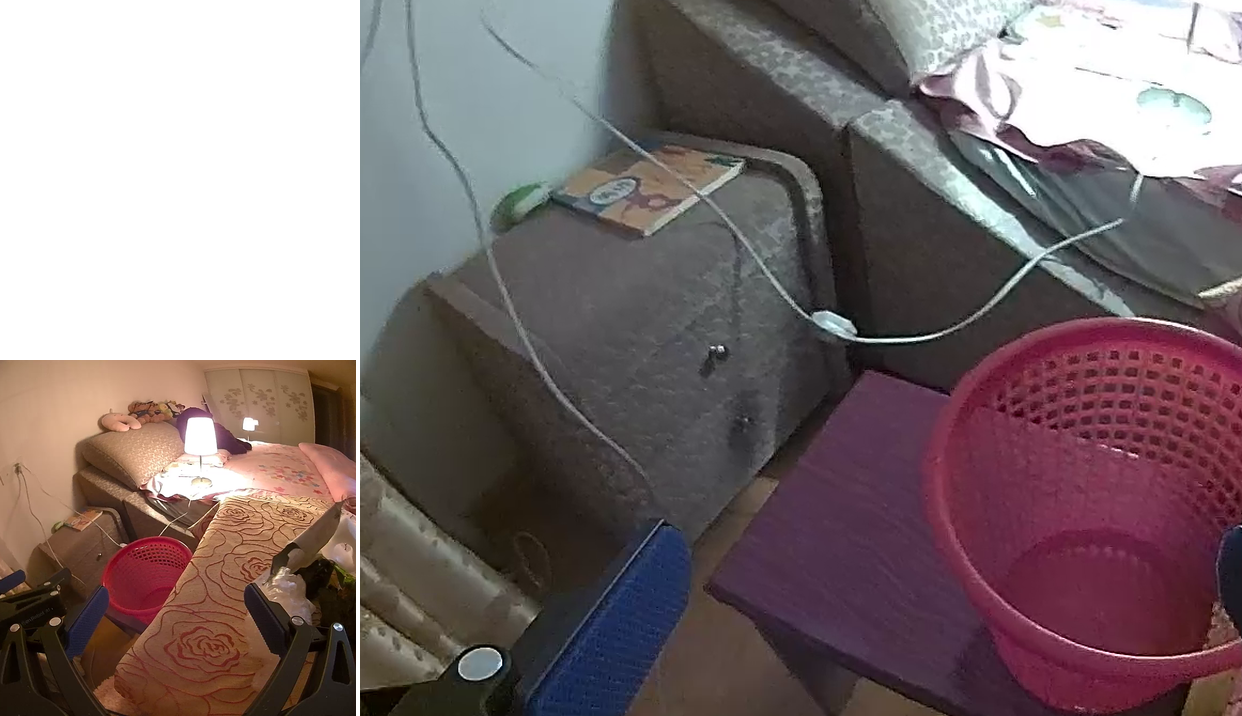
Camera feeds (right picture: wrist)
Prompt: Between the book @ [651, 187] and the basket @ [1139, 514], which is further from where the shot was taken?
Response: As for the basket @ [1139, 514] and the book @ [651, 187], the farther away is the book.

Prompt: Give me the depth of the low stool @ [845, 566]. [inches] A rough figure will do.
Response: The depth of the low stool @ [845, 566] is 18 in.

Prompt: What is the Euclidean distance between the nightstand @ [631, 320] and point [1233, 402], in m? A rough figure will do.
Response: The distance separating the nightstand @ [631, 320] and point [1233, 402] is roughly 0.59 m.

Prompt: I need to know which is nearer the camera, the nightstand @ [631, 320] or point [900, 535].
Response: Of the two, the nightstand @ [631, 320] and point [900, 535], the one nearest the camera is point [900, 535].

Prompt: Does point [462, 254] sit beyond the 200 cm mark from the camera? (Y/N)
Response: N

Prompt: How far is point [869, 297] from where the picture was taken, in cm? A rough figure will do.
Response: Point [869, 297] appears at a camera distance of 97 cm.

